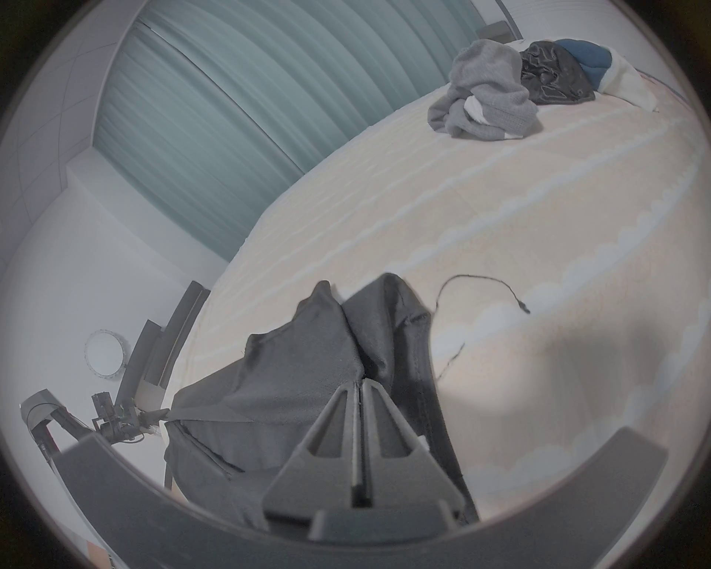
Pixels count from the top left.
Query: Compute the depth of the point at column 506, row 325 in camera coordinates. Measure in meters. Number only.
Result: 0.086
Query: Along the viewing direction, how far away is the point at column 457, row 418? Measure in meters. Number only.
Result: 0.077
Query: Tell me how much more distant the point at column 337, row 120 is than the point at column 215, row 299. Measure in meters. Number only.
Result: 0.372
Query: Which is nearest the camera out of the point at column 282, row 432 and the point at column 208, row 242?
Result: point at column 282, row 432
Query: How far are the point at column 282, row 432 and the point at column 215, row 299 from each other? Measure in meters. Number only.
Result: 0.731
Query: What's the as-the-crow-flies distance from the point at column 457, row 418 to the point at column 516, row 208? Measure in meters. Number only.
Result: 0.151
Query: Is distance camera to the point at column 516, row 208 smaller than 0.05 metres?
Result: no
